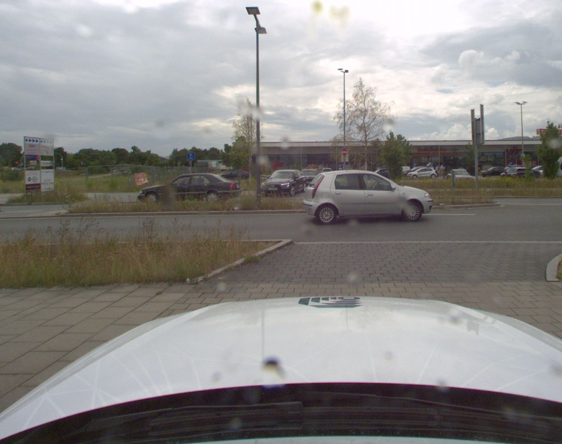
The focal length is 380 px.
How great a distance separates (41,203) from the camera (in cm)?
2071

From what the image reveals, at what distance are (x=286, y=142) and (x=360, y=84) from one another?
41.2 m

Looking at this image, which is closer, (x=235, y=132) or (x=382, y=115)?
(x=382, y=115)

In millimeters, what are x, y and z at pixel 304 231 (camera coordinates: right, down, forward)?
(637, 218, 9606)

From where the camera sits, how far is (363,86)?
26.4 meters

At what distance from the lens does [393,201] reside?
10.7 meters

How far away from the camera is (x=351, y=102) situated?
26651mm

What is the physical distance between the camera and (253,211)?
42.8ft

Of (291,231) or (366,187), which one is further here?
(366,187)

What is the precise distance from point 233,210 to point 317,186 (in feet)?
12.5

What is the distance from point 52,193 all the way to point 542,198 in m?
24.7

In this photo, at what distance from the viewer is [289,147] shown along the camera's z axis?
235ft

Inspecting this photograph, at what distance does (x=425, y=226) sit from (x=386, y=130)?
17424 mm

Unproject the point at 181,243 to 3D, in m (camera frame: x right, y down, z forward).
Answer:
(-1.77, 0.35, 7.36)

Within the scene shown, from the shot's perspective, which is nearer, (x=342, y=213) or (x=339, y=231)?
(x=339, y=231)

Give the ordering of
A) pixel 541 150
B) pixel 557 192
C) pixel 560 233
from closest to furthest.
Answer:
1. pixel 560 233
2. pixel 557 192
3. pixel 541 150

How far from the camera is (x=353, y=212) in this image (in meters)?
10.5

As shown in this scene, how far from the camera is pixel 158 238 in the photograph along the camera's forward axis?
8.23m

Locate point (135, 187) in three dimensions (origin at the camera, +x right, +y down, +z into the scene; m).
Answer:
(-10.38, -2.59, 28.84)

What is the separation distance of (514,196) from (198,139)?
19.7 meters

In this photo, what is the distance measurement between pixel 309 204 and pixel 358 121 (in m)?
17.9

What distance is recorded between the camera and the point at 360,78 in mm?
26526

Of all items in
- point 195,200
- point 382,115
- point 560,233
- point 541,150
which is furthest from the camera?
point 541,150
